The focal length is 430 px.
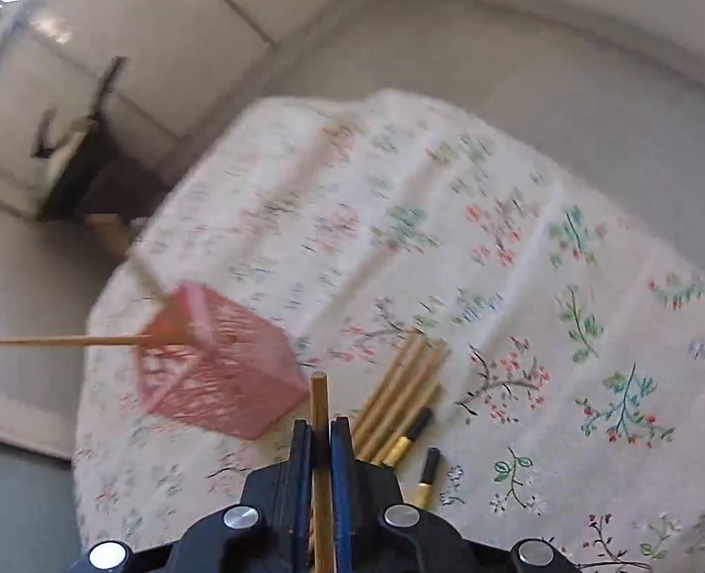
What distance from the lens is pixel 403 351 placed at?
0.271 m

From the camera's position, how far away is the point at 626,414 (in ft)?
0.602

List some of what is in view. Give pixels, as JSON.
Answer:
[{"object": "chopstick", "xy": [322, 537]}]

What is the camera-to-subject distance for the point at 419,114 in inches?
14.71

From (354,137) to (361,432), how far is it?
0.927 feet

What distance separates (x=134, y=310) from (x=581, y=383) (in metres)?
0.491

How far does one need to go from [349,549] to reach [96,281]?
1.188m

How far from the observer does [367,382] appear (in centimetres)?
27.9

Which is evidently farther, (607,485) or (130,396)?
(130,396)

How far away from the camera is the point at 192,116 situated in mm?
1146

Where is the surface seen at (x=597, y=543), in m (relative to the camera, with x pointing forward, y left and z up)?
(0.160, -0.127, -0.123)

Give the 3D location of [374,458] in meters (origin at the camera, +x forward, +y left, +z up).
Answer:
(0.251, -0.015, -0.106)

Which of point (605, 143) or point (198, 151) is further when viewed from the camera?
point (198, 151)

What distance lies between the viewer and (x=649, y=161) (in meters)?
0.486

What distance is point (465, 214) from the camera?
0.969ft

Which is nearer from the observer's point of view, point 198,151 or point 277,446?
point 277,446

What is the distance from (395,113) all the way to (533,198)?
0.181m

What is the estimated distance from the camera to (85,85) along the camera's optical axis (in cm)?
91.2
